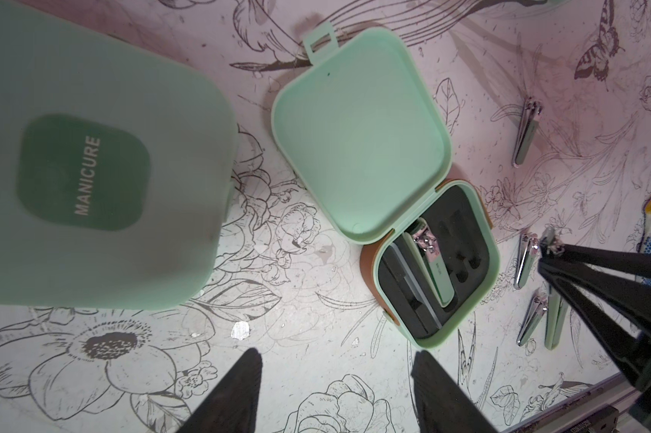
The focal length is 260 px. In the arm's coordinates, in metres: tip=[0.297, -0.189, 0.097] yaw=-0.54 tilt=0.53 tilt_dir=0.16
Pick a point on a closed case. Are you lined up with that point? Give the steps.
Closed case: pixel (85, 173)
Spot straight below the gripper: (287, 283)
Offset right in the image: about -0.087 m
Offset up in the image: about 0.068 m
Image right, in the arm's axes = (cos(yaw), sin(yaw)) = (cos(-0.54), sin(-0.54)) = (0.858, -0.514)
Image up, in the arm's axes = (-sin(yaw), cos(yaw)) = (0.514, 0.858)
Move = offset right * image right + offset up * image up = -0.087 * (0.858, -0.514) + 0.068 * (0.514, 0.858) = (-0.040, 0.103) m
Target = tip + move = (0.297, -0.189) + (-0.040, 0.103) = (0.257, -0.086) m
Distance to move = sqrt((-0.040)^2 + 0.103^2) = 0.110 m
Lined up (within 0.02 m)? 0.110 >= 0.02, so no
